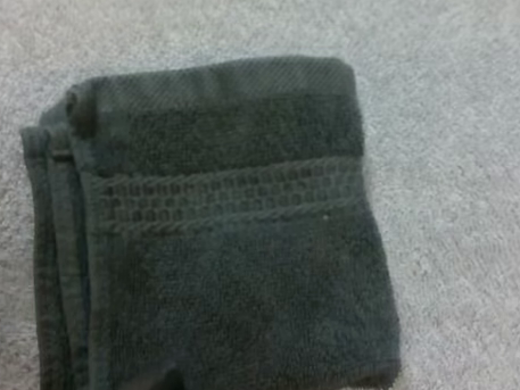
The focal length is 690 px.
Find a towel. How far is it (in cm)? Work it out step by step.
Pixel: (208, 246)
Edges: (34, 259), (373, 219)
Size in pixels = √((373 − 34)² + (259 − 219)²) = 341 px
Physical size ≈ 14.5 cm
Depth = focal length × physical size ÷ size in pixels = 690 × 14.5 ÷ 341 = 29.3 cm
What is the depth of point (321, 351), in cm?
29.6
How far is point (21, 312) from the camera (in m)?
0.312
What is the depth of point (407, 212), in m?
0.339
